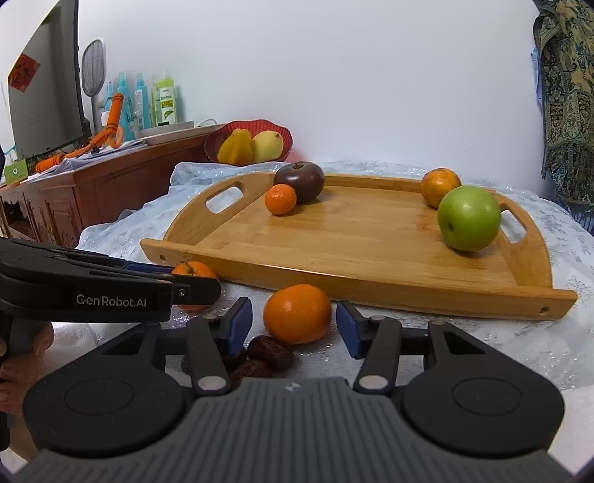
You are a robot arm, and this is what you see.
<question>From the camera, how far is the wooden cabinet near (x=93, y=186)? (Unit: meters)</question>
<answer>The depth is 0.396 m.</answer>
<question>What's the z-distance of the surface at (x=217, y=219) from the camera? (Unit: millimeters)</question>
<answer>Close to 307 mm.</answer>
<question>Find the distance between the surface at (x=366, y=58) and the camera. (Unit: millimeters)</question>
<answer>591 mm or so.</answer>
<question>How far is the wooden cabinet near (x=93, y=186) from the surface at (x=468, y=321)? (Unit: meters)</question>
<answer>I get 0.558 m.</answer>
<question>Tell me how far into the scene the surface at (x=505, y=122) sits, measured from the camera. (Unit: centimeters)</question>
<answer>Looks like 51.8 cm.</answer>
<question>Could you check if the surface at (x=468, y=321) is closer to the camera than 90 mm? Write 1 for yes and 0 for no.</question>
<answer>0</answer>
